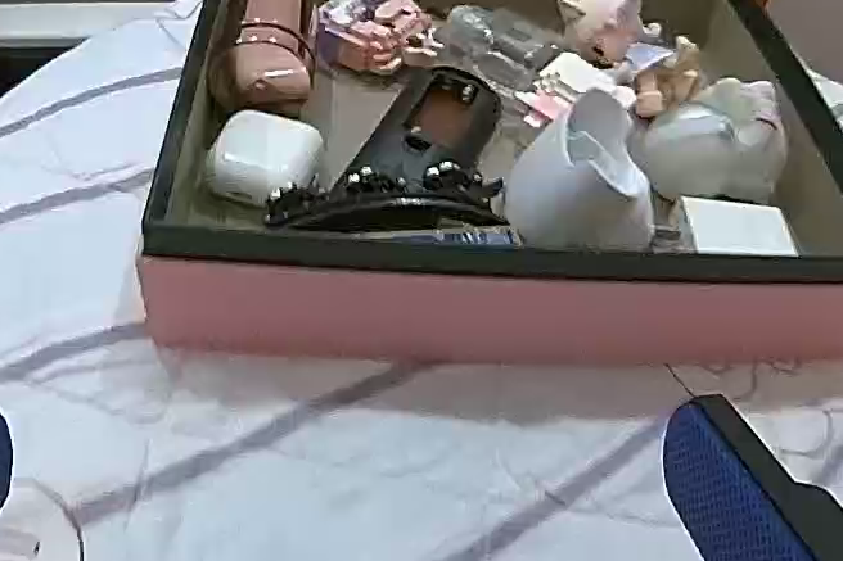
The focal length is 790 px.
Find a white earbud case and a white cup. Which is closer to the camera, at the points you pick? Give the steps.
White earbud case: at (266, 158), depth ≈ 30.8 cm
White cup: at (582, 182), depth ≈ 26.5 cm
Compare the depths: 26.5 < 30.8
Closer to the camera: white cup
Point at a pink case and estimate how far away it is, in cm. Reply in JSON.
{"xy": [269, 62], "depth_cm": 32.8}
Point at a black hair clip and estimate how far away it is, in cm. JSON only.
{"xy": [387, 204], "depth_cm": 29.5}
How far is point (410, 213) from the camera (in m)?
0.296
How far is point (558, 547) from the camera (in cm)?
22.0
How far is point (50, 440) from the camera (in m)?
0.234
